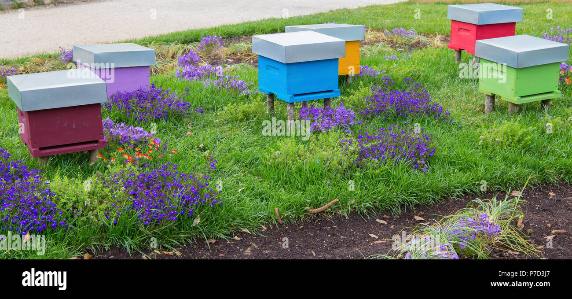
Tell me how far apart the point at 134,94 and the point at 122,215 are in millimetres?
2273

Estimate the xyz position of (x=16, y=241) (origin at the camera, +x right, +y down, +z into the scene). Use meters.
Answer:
(-1.67, 0.57, 3.22)

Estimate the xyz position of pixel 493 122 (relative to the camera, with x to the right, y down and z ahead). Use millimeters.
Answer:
(2184, -288, 5496)

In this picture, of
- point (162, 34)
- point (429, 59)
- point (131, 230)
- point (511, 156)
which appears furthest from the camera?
point (162, 34)

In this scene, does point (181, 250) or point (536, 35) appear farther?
point (536, 35)

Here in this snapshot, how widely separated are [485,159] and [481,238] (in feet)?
4.38

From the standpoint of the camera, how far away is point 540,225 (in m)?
3.84

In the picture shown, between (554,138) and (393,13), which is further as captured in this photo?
(393,13)

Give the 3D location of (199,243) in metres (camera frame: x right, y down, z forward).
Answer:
(-0.60, 0.64, 3.57)

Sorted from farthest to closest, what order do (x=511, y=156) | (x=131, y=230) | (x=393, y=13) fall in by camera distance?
(x=393, y=13) → (x=511, y=156) → (x=131, y=230)

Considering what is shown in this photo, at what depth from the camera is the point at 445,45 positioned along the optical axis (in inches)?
352

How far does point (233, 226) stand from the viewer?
3744 millimetres

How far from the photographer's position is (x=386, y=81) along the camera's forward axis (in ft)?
21.0

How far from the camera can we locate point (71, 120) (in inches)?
161

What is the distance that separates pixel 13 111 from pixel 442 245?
4.54 meters

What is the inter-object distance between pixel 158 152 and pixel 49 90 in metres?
0.99

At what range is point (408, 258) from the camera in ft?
10.3

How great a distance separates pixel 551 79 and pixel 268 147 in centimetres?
316

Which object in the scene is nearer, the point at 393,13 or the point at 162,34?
the point at 162,34

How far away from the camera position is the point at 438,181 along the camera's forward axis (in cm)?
425

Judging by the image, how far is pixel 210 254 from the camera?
3457mm

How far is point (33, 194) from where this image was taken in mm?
3467

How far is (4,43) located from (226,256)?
26.0 feet
